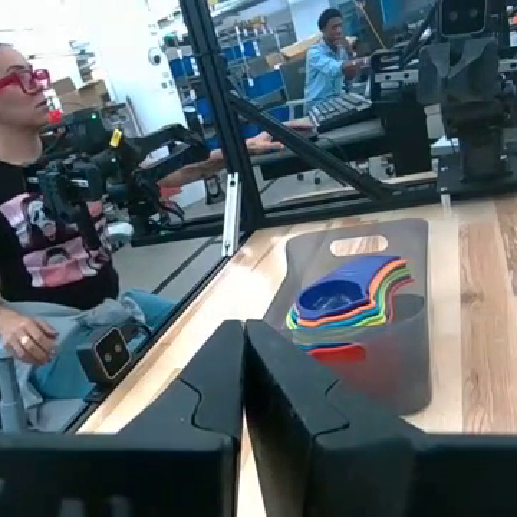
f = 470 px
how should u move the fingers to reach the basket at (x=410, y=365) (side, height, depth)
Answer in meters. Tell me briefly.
To get to the basket at (x=410, y=365): 0.132 m right, 0.124 m down and 0.175 m forward.
